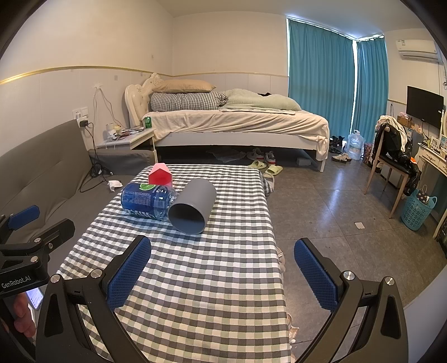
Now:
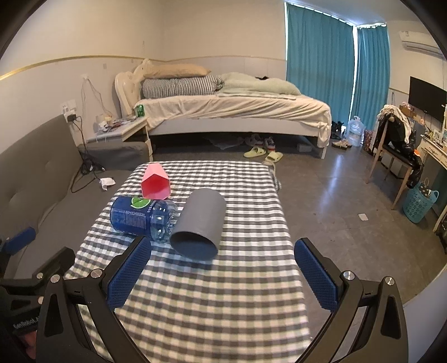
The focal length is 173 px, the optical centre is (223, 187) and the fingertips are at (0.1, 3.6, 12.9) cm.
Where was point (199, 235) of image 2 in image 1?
[191, 207]
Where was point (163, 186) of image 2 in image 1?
[166, 181]
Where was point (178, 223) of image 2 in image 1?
[175, 200]
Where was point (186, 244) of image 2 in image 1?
[181, 220]
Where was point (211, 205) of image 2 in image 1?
[203, 189]
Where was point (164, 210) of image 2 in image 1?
[165, 192]
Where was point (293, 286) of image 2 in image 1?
[270, 266]
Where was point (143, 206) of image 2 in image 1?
[149, 188]
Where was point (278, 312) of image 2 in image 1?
[254, 288]
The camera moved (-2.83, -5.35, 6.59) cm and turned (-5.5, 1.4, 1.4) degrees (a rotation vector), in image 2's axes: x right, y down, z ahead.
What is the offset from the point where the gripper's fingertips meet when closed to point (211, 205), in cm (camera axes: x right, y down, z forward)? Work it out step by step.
In image 1: (203, 189)
Lens distortion: small
With the camera's turn undone = (203, 189) rotated by (5.5, -1.4, -1.4) degrees = (198, 173)
Shift in y = 173 − 205 = -32 px
Pixels from centre = 173 − 187 = -14 px
Depth = (focal length × move down − pixels from centre × move ahead) ÷ shift = (173 × (-5.35) − (-14) × 6.59) ÷ (-32) = (-925.55 − (-92.26)) ÷ (-32) = -833.29 ÷ (-32) = 26.0 cm
Right of the camera = (x − centre x) × depth ÷ focal length = (211 − 223) × 26.0 ÷ 173 = -1.8 cm
Down from the camera = (y − centre y) × depth ÷ focal length = (205 − 187) × 26.0 ÷ 173 = 2.7 cm
From the fingertips = (right, down, depth) − fingertips = (-1.8, 2.7, 26.0) − (0.1, 3.6, 12.9) = (-1.9, -0.9, 13.1) cm
Between the fingers? no
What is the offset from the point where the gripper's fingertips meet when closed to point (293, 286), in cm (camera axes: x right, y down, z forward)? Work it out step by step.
In image 1: (270, 266)
Lens distortion: too large to triangulate
Depth ≈ 20.0 cm
Right of the camera ≈ 9.9 cm
Down from the camera ≈ 13.9 cm
From the fingertips = (right, down, depth) − fingertips = (9.9, 13.9, 20.0) − (0.1, 3.6, 12.9) = (9.8, 10.3, 7.1) cm
Between the fingers? no
